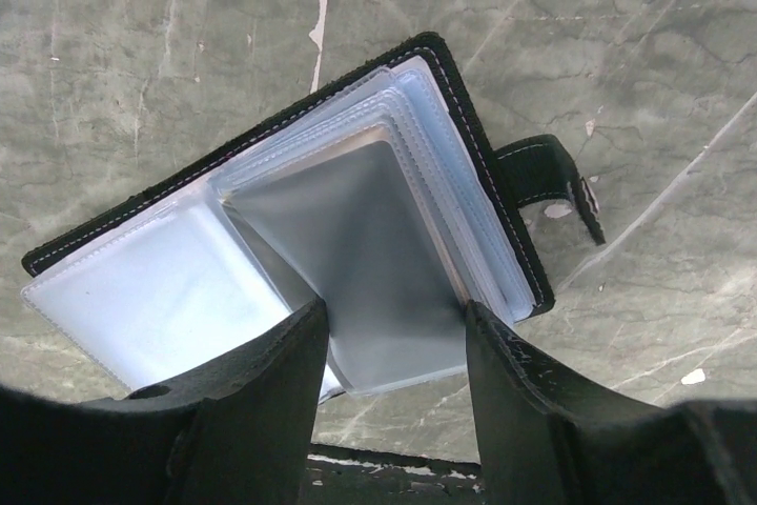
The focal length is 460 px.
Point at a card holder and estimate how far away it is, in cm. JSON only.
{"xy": [351, 205], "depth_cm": 12.8}
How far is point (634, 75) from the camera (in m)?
0.132
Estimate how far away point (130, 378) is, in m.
0.151
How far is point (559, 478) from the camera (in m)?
0.057
